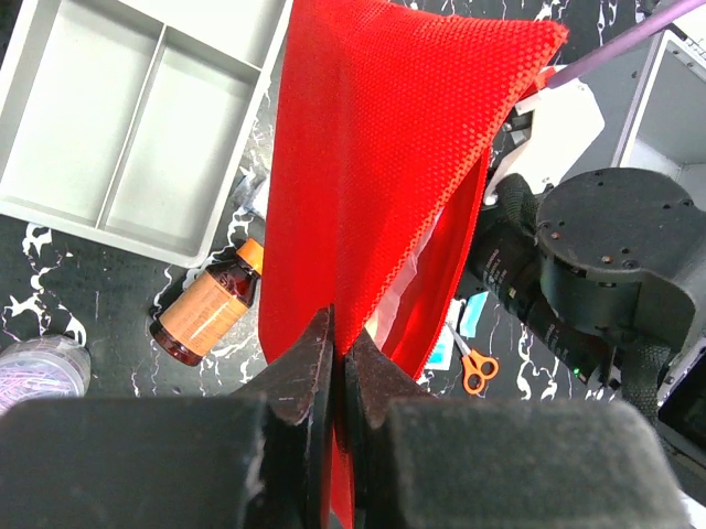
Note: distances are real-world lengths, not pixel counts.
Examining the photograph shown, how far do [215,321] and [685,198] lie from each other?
27.1 cm

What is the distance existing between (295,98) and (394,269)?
0.257 feet

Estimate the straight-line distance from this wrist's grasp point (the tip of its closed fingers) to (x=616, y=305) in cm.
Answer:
11.8

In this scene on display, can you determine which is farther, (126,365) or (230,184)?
(126,365)

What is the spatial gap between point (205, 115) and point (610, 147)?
12.43 inches

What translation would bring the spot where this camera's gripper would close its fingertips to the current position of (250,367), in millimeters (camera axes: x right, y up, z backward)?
(-78, -66, -216)

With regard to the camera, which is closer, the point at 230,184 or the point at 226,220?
the point at 230,184

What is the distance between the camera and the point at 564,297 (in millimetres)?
191

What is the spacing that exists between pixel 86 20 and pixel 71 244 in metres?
0.151

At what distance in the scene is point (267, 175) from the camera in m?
0.347

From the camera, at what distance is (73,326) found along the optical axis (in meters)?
0.311

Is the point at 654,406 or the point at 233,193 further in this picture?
the point at 233,193

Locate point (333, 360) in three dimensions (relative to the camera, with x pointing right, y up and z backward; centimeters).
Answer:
(-0.3, -2.3, -10.8)

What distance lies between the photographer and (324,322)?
4.94 inches

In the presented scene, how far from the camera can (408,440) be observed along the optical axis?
0.032m

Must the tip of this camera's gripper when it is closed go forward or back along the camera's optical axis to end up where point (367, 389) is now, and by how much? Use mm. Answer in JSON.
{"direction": "back", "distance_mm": 67}

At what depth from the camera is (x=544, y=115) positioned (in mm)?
225

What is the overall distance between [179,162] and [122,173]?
3.9 centimetres

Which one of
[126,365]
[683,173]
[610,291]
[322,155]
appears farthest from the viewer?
[683,173]

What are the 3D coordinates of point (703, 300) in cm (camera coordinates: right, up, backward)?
(12.7, -1.2, -15.2)

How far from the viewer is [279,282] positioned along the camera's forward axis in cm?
16.9

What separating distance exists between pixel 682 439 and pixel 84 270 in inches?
14.25

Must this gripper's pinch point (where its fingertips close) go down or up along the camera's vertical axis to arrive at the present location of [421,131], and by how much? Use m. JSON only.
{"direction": "up", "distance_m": 0.047}

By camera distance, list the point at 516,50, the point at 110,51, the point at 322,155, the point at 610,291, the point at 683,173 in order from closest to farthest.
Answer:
the point at 516,50
the point at 322,155
the point at 610,291
the point at 110,51
the point at 683,173

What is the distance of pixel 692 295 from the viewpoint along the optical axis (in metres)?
0.150

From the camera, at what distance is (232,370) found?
360 mm

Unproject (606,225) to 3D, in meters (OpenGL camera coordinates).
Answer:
(0.104, 0.017, -0.171)
